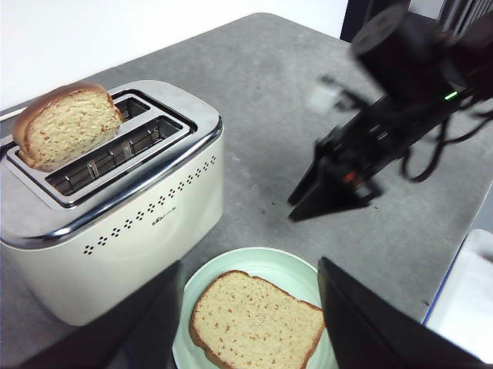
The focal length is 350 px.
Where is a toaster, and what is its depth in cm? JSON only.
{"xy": [115, 214], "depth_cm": 31.2}
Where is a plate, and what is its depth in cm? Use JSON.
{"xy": [192, 292], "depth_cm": 44.3}
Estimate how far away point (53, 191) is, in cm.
30.7
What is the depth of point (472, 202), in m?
0.600
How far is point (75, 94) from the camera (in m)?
0.342
